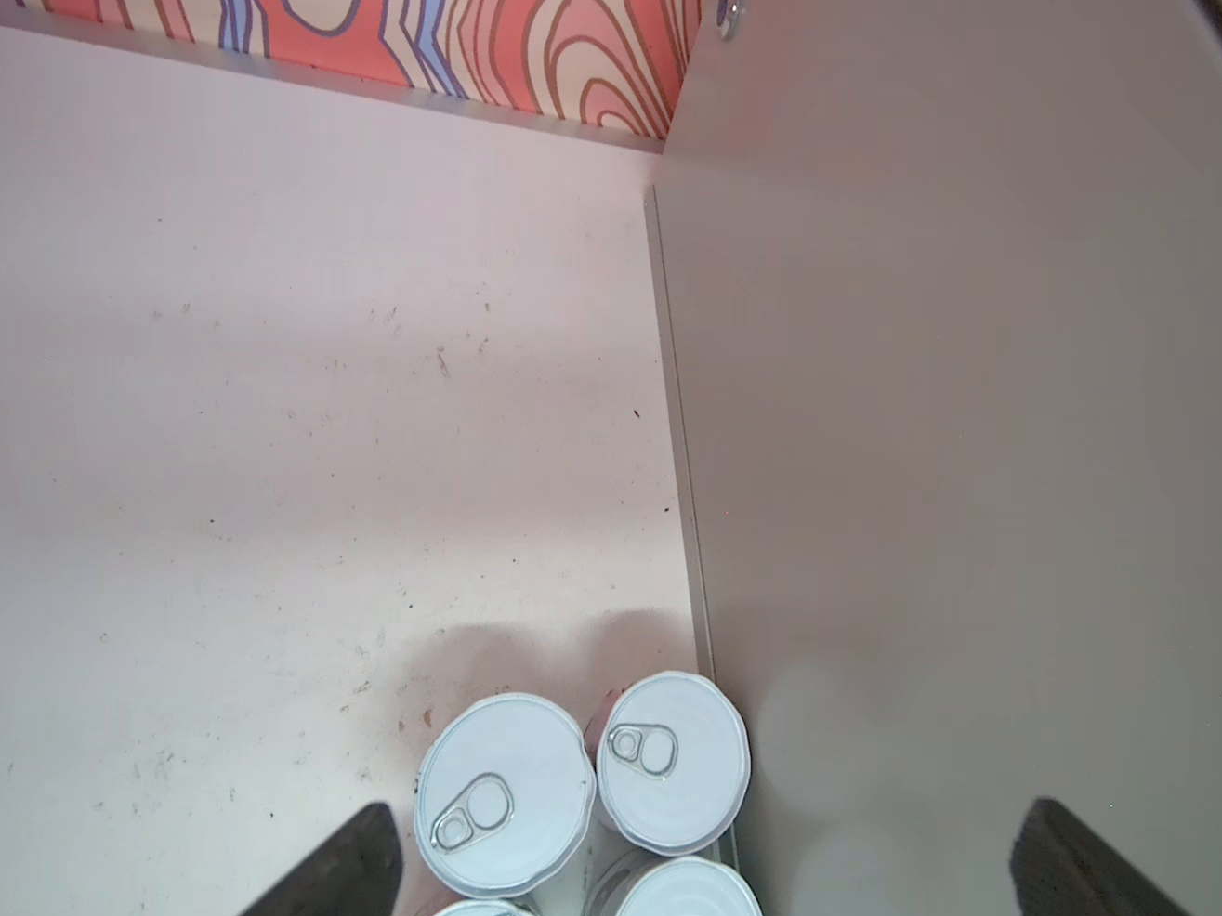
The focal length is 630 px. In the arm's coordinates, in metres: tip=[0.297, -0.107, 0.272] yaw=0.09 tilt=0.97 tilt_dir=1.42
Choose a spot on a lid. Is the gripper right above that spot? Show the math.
Lid: pixel (504, 801)
Where the gripper would land: (543, 830)
Offset right in the picture ≈ -0.018 m
Offset up in the picture ≈ 0.011 m
Picture right, in the arm's axes = (cos(yaw), sin(yaw)) = (cos(0.09), sin(0.09)) = (0.996, 0.090)
Picture up, in the arm's axes = (-sin(yaw), cos(yaw)) = (-0.090, 0.996)
Move = offset right × picture right + offset up × picture up = -0.018 × (0.996, 0.090) + 0.011 × (-0.090, 0.996) = (-0.019, 0.009) m
Goal = tip + move = (0.297, -0.107) + (-0.019, 0.009) = (0.278, -0.098) m
Length of the move = √((-0.019)² + 0.009²) = 0.021 m
Lined up (within 0.02 m)? 0.021 ≥ 0.02, so no
